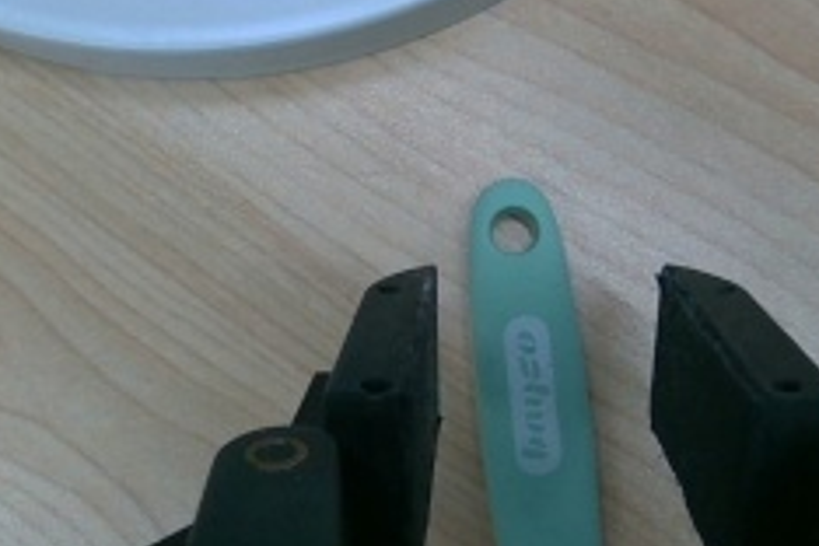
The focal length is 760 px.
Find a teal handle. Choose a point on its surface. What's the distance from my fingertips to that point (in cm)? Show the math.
Where the fingertips would meet: at (545, 323), depth ≈ 11.2 cm
Teal handle: at (526, 323), depth ≈ 12.4 cm
Forward = object depth − fingertip depth = 12.4 − 11.2 = 1.2 cm
Right of the fingertips ≈ -0.2 cm
Down from the fingertips ≈ 0.1 cm
Total distance = √(forward² + right² + down²) = √(1.2² + (-0.2)² + 0.1²) = 1.2 cm
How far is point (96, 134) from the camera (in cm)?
13.1
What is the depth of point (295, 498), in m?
0.063
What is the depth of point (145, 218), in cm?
13.0
